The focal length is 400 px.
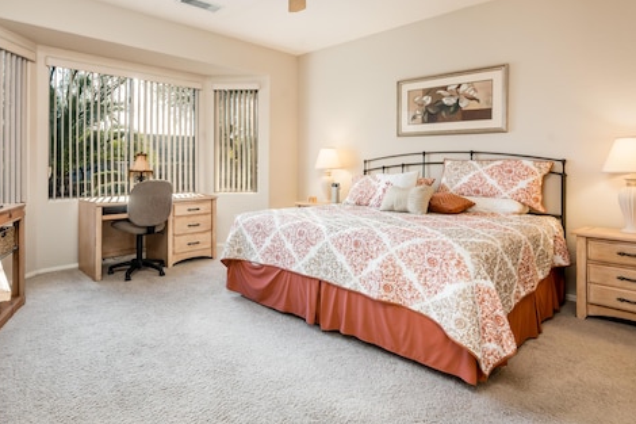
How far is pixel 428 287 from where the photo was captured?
7.43ft

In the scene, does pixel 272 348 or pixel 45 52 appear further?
pixel 45 52

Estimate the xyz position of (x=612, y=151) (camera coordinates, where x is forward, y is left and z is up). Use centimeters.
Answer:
(329, -218, 46)

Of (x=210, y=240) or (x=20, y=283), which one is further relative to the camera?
(x=210, y=240)

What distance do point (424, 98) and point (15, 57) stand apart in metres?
4.17

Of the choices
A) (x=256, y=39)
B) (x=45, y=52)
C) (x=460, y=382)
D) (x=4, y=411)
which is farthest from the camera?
(x=256, y=39)

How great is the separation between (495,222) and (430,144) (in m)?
1.62

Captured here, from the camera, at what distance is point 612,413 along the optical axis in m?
2.04

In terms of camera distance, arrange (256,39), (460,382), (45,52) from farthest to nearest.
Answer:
(256,39) > (45,52) > (460,382)

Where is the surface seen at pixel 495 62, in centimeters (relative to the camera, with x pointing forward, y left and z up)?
(406, -168, 144)

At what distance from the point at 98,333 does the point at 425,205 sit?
273cm

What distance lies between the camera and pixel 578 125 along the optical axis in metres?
3.68

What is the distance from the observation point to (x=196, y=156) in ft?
17.5

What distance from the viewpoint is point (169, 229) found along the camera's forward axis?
432 cm

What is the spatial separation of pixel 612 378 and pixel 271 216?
7.55 feet

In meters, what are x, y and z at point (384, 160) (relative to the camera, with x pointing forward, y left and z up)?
(4.90, -0.77, 0.62)

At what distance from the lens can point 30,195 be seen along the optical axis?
3848 mm

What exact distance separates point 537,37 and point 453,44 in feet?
2.47

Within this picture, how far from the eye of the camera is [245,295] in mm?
3432

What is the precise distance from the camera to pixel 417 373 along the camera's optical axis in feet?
7.62

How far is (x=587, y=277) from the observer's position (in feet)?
10.7

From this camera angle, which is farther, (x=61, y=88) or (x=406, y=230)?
(x=61, y=88)

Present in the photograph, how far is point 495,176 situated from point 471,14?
167 cm
